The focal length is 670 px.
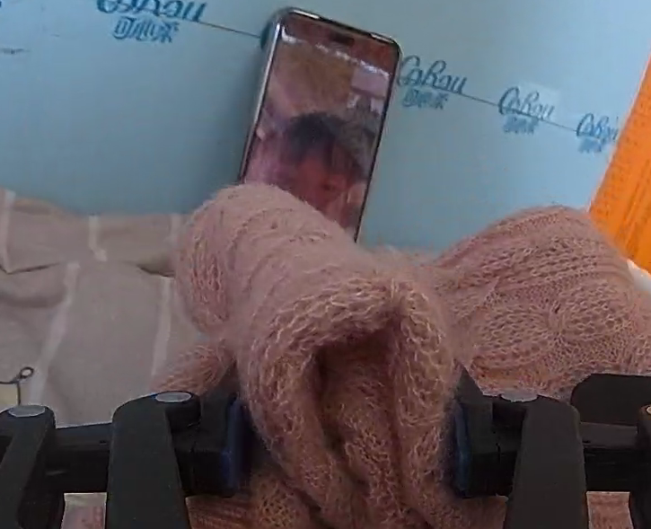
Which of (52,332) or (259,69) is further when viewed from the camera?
(259,69)

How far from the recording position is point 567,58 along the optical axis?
1.441 feet

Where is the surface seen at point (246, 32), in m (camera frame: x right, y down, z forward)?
(-0.041, -0.118, 0.330)

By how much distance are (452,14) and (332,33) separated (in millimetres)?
88

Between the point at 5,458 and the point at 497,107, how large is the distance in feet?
1.326

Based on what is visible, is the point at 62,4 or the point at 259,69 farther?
the point at 259,69

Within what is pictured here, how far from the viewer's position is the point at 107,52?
0.304 metres

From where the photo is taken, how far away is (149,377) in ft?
0.882

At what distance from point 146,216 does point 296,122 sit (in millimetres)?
95

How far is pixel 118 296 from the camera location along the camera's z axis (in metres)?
0.295

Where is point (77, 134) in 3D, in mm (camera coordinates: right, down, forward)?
(-125, -64, 318)

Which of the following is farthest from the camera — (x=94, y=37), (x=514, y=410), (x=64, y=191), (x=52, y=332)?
(x=64, y=191)

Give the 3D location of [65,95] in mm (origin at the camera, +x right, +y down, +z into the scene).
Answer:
(-128, -81, 306)

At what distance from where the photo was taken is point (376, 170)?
408mm

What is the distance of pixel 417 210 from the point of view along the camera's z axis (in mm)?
438

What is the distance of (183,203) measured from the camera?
0.361 m

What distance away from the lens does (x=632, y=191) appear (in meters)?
0.594

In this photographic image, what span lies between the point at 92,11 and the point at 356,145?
0.156 m

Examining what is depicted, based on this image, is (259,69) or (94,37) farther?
(259,69)

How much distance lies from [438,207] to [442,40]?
0.373 feet

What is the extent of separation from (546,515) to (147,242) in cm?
29.6

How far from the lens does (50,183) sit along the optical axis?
323 mm

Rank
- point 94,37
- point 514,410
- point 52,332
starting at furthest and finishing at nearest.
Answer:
point 94,37
point 52,332
point 514,410
